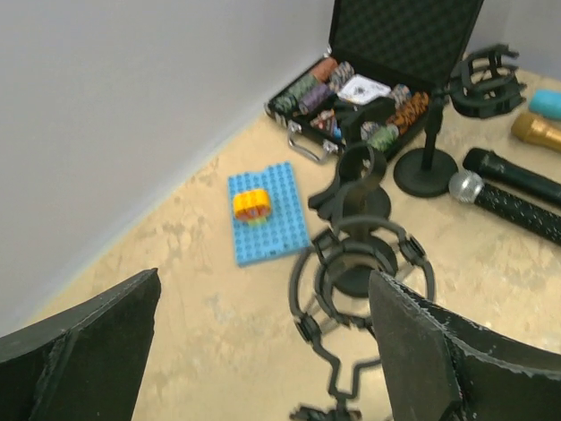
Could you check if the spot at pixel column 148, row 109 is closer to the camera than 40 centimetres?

No

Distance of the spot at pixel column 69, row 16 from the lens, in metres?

0.546 metres

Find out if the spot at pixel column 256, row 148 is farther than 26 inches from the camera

Yes

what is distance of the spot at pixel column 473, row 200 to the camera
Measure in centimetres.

61.5 centimetres

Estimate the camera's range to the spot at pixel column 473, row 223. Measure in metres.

0.617 metres

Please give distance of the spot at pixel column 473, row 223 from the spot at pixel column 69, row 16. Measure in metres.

0.684 metres

